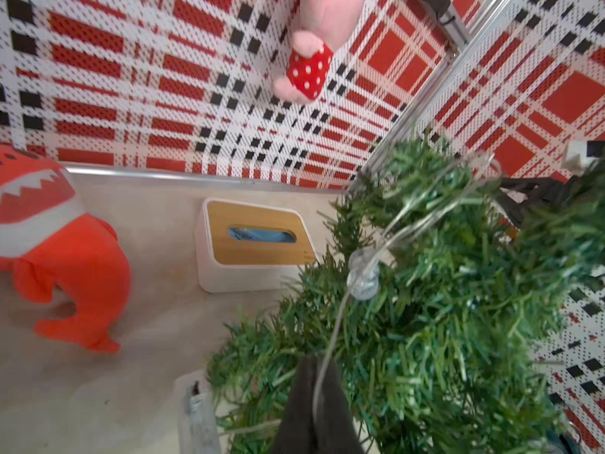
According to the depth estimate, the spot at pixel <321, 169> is 73.5 cm from the camera.
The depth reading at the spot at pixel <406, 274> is 12.9 cm.
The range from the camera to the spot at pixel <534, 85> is 52.1 cm.
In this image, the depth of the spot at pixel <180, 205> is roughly 44.3 cm.
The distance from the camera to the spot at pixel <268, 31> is 40.8 cm.
